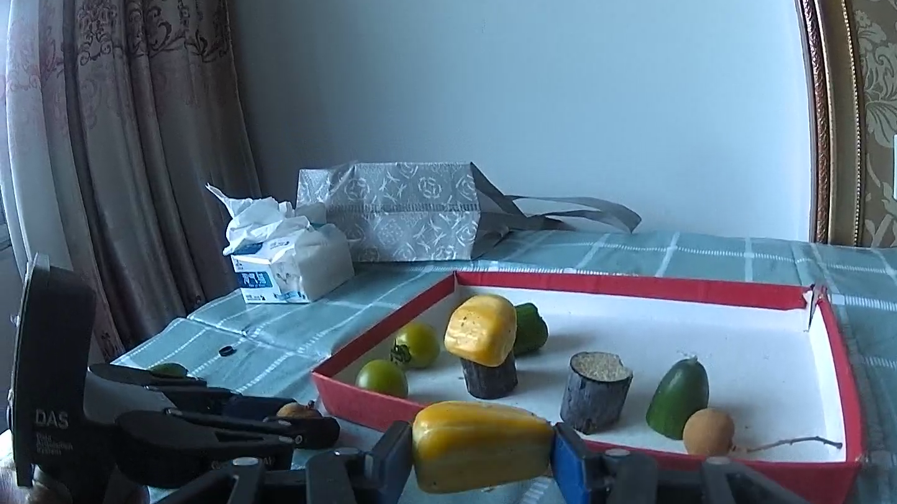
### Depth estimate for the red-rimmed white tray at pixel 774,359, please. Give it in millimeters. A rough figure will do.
264

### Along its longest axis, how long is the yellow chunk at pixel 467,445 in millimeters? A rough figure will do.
37

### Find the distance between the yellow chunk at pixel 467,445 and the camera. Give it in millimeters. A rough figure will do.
118

